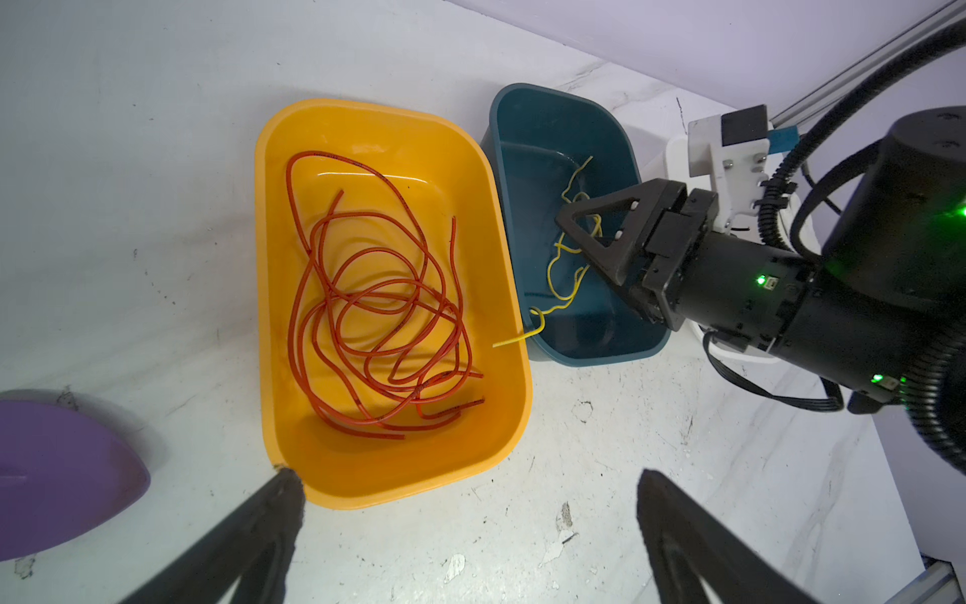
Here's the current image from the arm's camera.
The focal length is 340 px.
**Is the purple scoop left or right of the robot hand? Tell me briefly.**
Hmm, left.

**In gripper coordinates, how is the dark teal plastic tub at (548, 129) offset from the fingertips? Reply in plain English.**
88 mm to the right, 75 mm up and 354 mm forward to reach the dark teal plastic tub at (548, 129).

**remaining end effector advance to the yellow rectangular plastic tub at (357, 472)? Tell me briefly.**
79 mm or so.

**With respect to the gripper, is the yellow rectangular plastic tub at (357, 472) located on the left or on the right? Tell me briefly.**
Left, I think.

**How deep is the purple scoop relative to the fingertips, in the gripper's pointing direction? Tell me briefly.**
Looks like 64 mm.

